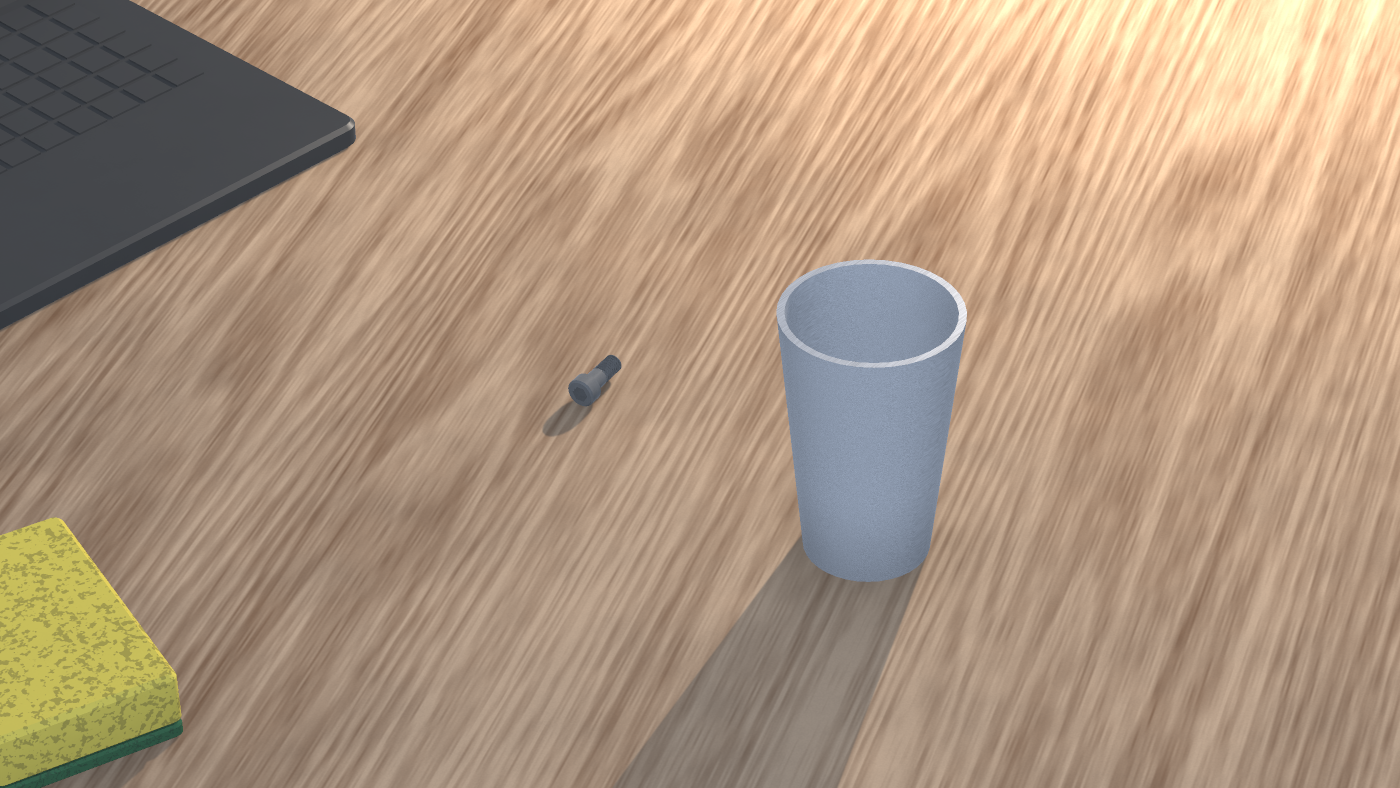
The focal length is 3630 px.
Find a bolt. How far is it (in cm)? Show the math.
Location: (593, 381)
Edges: (573, 399), (618, 359)
Apparent size = √((618 - 573)² + (399 - 359)²) = 60 px
Physical size ≈ 2.6 cm
Depth = focal length × physical size / apparent size = 3630 × 2.6 / 60 = 157.3 cm
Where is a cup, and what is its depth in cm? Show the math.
Location: (869, 410)
Edges: (865, 260), (901, 575)
Apparent size = √((901 - 865)² + (575 - 260)²) = 317 px
Physical size ≈ 12.3 cm
Depth = focal length × physical size / apparent size = 3630 × 12.3 / 317 = 140.8 cm
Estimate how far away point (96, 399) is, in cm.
149.4
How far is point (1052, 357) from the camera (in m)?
1.512
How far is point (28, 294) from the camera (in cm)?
153.7
